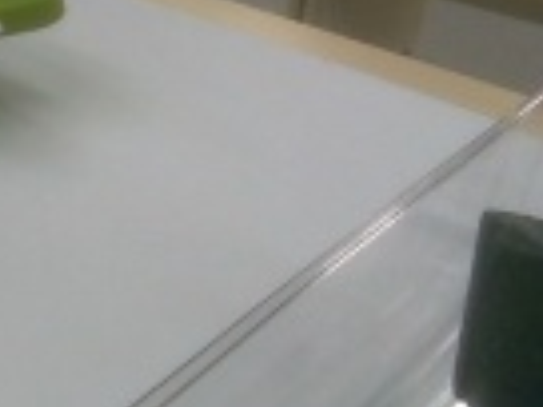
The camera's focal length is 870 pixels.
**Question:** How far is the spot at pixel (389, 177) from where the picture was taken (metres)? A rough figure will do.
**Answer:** 0.40

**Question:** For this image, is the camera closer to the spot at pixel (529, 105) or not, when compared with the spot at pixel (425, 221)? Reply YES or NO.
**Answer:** NO.

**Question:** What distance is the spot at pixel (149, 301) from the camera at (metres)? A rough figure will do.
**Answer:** 0.30

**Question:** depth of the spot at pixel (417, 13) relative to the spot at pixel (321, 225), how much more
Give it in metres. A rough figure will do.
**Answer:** 1.52

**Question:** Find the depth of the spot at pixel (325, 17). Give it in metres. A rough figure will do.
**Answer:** 1.98

